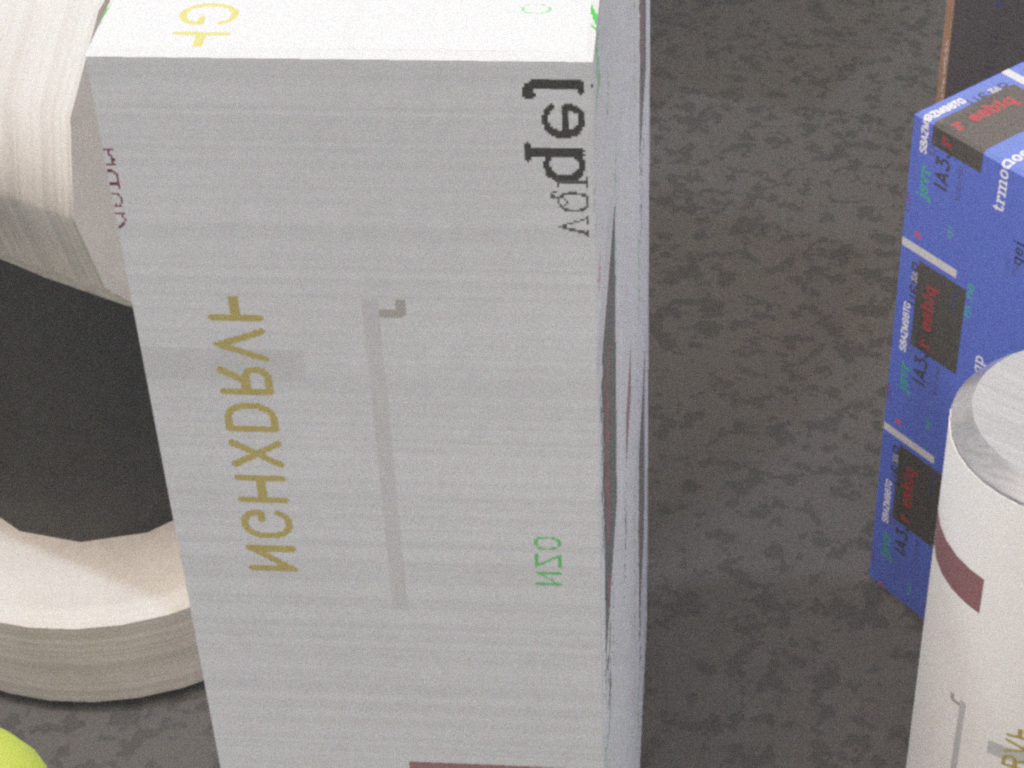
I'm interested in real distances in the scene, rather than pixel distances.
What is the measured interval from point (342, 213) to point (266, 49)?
2.2cm

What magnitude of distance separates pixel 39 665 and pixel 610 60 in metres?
0.320

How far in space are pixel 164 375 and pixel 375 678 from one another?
0.058 m

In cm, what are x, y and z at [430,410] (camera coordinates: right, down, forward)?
(-1.0, 0.3, 26.1)

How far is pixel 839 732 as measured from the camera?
1.750ft

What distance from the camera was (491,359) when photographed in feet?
0.837

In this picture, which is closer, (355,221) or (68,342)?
(355,221)

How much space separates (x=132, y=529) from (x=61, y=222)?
0.123m

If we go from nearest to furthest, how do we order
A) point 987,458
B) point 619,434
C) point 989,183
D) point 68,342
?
point 619,434, point 987,458, point 989,183, point 68,342

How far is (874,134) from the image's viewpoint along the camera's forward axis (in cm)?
74.5

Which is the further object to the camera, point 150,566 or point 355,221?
point 150,566

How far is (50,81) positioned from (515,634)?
201mm

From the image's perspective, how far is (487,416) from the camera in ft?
0.856

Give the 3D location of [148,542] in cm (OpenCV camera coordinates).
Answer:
(-9.4, 4.1, 54.6)

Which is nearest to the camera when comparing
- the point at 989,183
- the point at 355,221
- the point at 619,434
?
the point at 355,221

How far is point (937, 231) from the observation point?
491 millimetres

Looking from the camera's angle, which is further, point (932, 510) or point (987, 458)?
point (932, 510)

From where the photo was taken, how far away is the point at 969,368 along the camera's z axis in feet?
1.648

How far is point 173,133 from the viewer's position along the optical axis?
23.8 centimetres

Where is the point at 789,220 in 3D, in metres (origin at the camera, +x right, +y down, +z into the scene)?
(0.093, -0.055, 0.706)

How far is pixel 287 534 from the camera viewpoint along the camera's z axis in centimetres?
27.7

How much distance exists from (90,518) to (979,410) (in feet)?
0.777

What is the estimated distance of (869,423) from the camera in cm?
62.5
